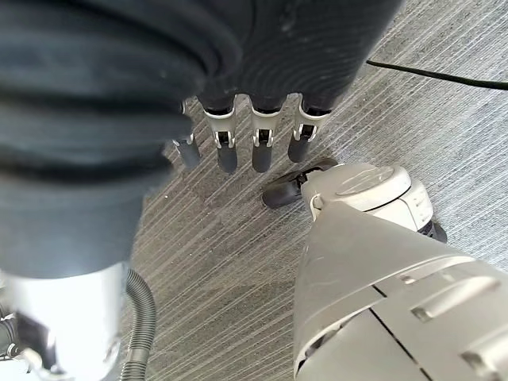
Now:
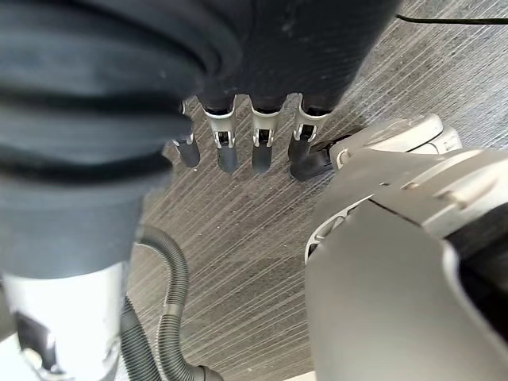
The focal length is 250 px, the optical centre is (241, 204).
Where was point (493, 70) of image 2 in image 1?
[448, 108]
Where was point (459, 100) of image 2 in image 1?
[419, 135]
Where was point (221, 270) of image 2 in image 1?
[194, 299]
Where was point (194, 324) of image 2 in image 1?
[166, 356]
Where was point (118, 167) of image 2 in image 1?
on the gripper
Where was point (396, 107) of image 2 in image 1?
[360, 141]
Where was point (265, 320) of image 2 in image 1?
[240, 349]
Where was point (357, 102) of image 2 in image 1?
[324, 135]
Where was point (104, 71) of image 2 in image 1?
on the gripper
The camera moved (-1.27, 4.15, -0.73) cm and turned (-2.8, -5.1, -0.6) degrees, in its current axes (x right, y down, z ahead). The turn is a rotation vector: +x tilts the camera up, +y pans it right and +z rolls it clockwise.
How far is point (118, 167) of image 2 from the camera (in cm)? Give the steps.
Match in image 1: it moves with the camera, so can't triangulate
Depth ≈ 5.7 cm
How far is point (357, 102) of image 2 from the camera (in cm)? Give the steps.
Match in image 1: (324, 135)
Lens distortion: small
Without the rotation = (324, 135) rotated by (2.8, 5.1, 0.6) degrees = (352, 120)
Shift in y = 120 − 102 = 18 px
Pixels from centre = 120 − 204 = -84 px
Depth = (focal length × move down − pixels from centre × move ahead) / shift = (250 × 4.15 − (-84) × (-0.73)) / 18 = (1037.5 − 61.32) / 18 = 976.18 / 18 = 54.2 cm
